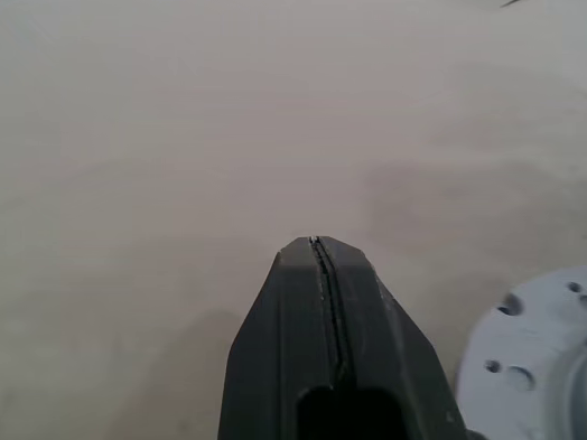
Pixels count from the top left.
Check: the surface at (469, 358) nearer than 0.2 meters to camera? Yes
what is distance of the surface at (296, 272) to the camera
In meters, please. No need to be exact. 0.08 meters from the camera.
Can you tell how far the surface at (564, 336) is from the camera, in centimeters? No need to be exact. 11 centimeters.
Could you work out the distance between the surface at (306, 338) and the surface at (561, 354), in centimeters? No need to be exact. Estimated: 7 centimeters.
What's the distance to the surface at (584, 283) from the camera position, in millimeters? I'd say 125 millimeters.
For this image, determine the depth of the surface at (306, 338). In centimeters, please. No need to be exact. Maybe 6 centimeters.
